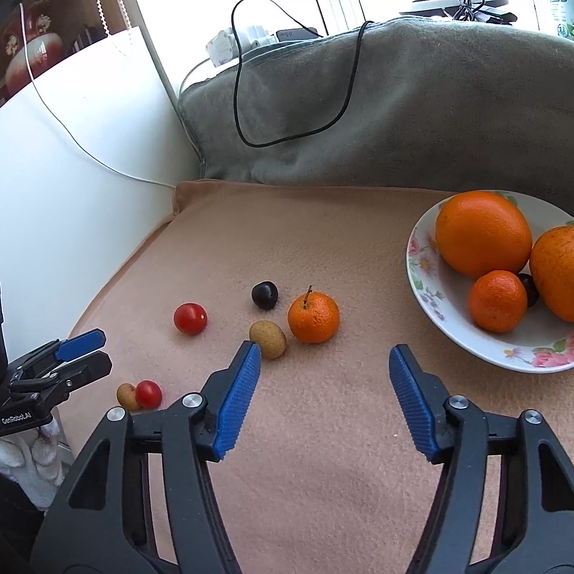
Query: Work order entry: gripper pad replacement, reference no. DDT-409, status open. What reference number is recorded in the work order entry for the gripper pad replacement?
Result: Reference no. DDT-409
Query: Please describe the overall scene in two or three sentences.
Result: Several small round items, including red, dark, brown and orange ones, are spread over a soft cloth surface. A dish with a flower design on the right holds more orange fruit, and the dark jaws of a gripper with blue pads extend into view from the bottom. A grey padded fabric form and some cables are visible at the back.
Query: Measure the width of the dark plum near 264,294 from the image. (in m) Format: JSON
Result: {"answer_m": 0.024}
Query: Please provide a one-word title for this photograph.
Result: Fruit
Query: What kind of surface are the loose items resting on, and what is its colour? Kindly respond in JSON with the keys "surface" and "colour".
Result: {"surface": "cloth", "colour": "pinkish brown"}
Query: As seen in the photo, which lies farther from the camera: the dark plum near 264,294 or the dark fruit near 529,287? Format: JSON
Result: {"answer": "dark plum"}
